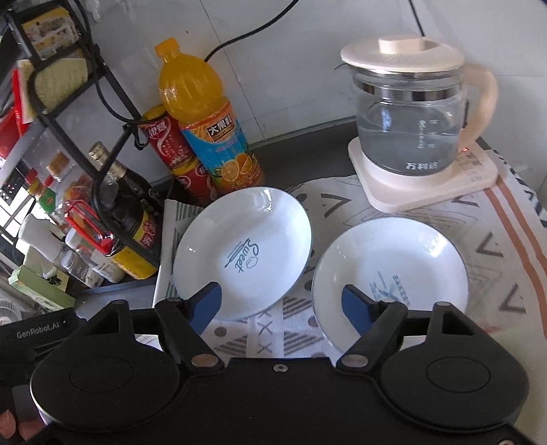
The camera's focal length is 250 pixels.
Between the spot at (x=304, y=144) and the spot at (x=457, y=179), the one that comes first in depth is the spot at (x=457, y=179).
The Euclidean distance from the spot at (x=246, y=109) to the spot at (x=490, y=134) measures 0.55 m.
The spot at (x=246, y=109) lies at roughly 0.38 m from the camera.
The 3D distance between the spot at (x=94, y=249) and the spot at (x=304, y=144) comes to 0.41 m.
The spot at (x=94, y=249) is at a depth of 0.35 m.
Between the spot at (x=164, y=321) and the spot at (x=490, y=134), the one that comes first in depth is the spot at (x=164, y=321).
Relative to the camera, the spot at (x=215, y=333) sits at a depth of 0.30 m.
